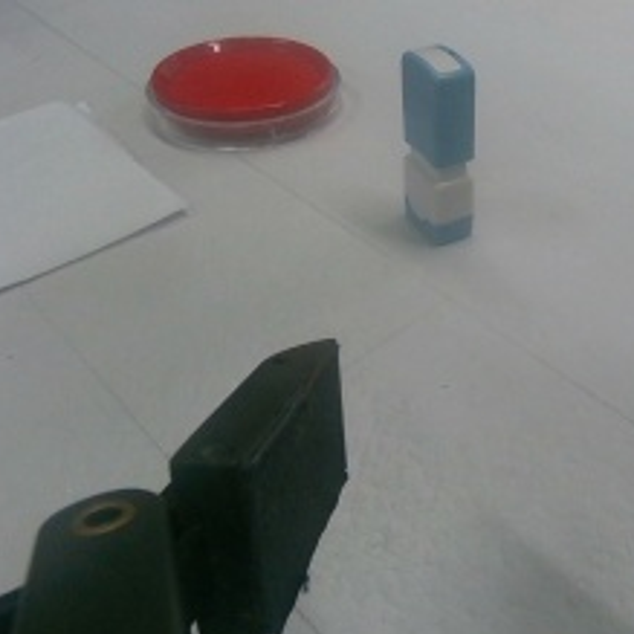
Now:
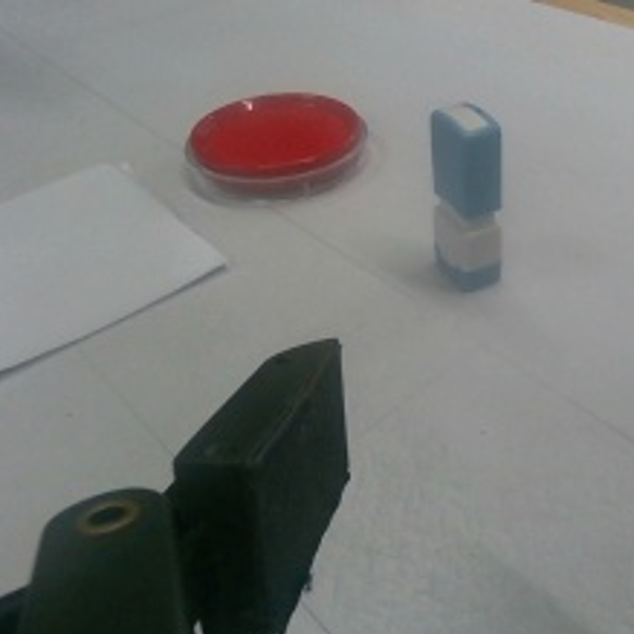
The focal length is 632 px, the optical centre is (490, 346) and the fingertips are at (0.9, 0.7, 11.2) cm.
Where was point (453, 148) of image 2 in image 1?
[425, 92]
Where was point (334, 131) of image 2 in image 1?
[305, 77]
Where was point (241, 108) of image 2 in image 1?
[208, 50]
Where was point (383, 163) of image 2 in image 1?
[355, 113]
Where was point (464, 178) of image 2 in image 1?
[435, 124]
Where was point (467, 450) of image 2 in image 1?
[429, 404]
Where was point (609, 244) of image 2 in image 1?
[585, 203]
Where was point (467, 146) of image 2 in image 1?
[439, 89]
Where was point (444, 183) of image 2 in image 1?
[414, 130]
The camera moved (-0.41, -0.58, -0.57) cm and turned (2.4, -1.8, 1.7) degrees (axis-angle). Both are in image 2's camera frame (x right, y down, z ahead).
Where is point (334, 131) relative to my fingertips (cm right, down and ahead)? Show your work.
Match in image 1: (305, 77)
Lens distortion: small, but the shift is too small to rely on once the turn is undone
Depth by eye ≈ 28.8 cm
Right of the camera = (x - centre x) × depth / focal length = (334 - 490) × 28.8 / 632 = -7.1 cm
Down from the camera = (y - centre y) × depth / focal length = (131 - 346) × 28.8 / 632 = -9.8 cm
Offset = (right, down, depth) - fingertips = (-7.1, -9.8, 28.8) - (0.9, 0.7, 11.2) = (-8.0, -10.5, 17.6) cm
Between the fingers? no
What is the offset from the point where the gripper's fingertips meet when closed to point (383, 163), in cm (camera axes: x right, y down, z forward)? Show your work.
Match in image 1: (355, 113)
Lens distortion: small, but the shift is too small to rely on once the turn is undone
Depth by eye ≈ 29.4 cm
Right of the camera = (x - centre x) × depth / focal length = (383 - 490) × 29.4 / 632 = -5.0 cm
Down from the camera = (y - centre y) × depth / focal length = (163 - 346) × 29.4 / 632 = -8.5 cm
Offset = (right, down, depth) - fingertips = (-5.0, -8.5, 29.4) - (0.9, 0.7, 11.2) = (-5.9, -9.2, 18.2) cm
Between the fingers? no
